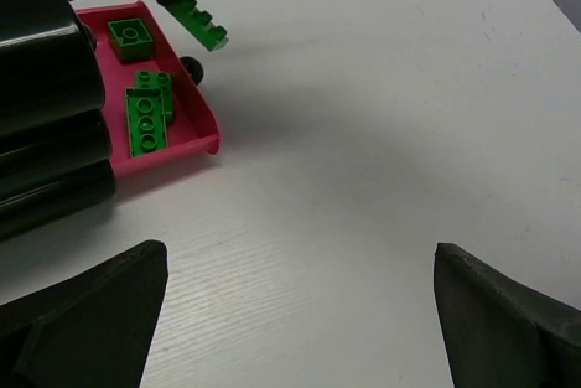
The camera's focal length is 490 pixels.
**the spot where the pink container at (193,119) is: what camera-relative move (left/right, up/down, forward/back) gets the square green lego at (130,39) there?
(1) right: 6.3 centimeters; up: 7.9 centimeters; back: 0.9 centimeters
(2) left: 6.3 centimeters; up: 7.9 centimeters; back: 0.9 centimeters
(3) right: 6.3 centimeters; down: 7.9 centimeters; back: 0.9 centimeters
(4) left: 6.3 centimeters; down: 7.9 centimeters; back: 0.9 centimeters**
(3) right: 6.3 centimeters; down: 7.9 centimeters; back: 0.9 centimeters

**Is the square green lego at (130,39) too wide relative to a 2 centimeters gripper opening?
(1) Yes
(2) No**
(1) Yes

